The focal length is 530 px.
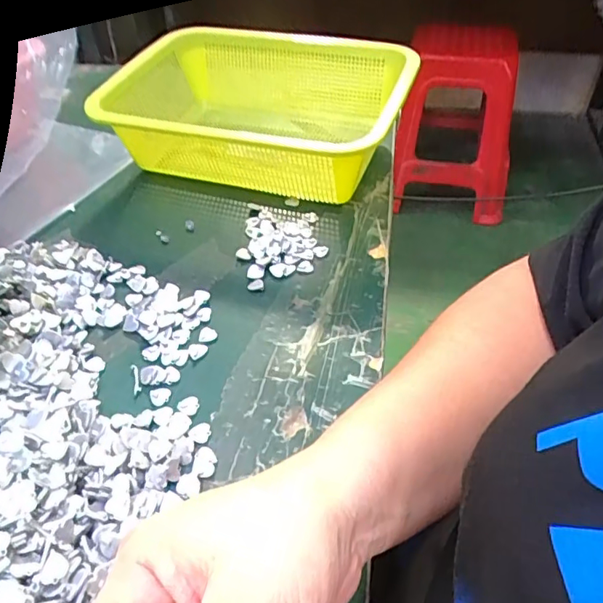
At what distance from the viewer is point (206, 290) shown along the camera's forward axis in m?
0.39

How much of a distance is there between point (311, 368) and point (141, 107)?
1.066 ft

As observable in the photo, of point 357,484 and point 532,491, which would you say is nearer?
point 532,491

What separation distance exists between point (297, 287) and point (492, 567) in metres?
0.25

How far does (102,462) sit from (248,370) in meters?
0.10

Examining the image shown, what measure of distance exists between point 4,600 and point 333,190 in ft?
1.13

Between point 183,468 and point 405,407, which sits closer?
point 405,407

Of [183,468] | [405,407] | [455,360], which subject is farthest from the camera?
[183,468]

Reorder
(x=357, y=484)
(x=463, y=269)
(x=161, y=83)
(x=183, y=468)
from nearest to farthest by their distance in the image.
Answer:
(x=357, y=484) → (x=183, y=468) → (x=161, y=83) → (x=463, y=269)

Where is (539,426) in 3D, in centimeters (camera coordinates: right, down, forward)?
(8.0, 4.2, 17.9)

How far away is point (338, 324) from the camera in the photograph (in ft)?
1.20

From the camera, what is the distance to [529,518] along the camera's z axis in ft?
0.54

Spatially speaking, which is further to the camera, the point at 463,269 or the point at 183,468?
the point at 463,269

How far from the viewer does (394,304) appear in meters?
1.41

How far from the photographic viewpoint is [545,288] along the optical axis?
0.27m

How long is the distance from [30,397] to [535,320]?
0.909 feet

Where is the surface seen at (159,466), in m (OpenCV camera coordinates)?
(-0.077, 0.089, 0.289)

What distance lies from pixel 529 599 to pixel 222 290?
282mm

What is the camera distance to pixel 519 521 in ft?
0.54

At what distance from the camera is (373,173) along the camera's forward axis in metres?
0.49

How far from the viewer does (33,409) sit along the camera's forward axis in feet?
0.96

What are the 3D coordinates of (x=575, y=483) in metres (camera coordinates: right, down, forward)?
(0.080, 0.053, 0.155)

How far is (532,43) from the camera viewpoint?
1.77m
